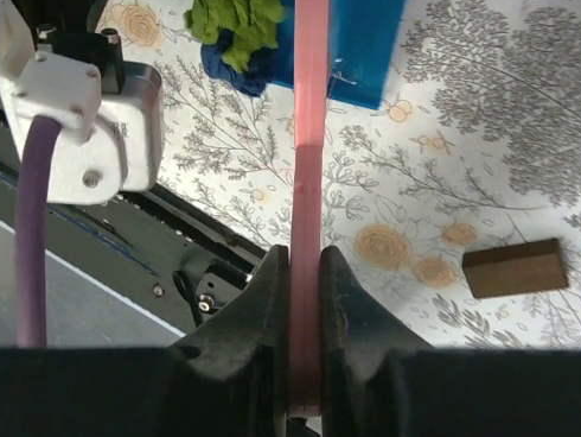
Q: For the brown block at (518, 268) to end up at the green scrap, does it shift right or left?
A: left
Q: Is the brown block at (518, 268) too wide for the robot's fingers, which open to 0.02 m?
A: yep
Q: I need the image direction: is the green scrap up or down from the brown block at (518, 268) in this shot?
A: up
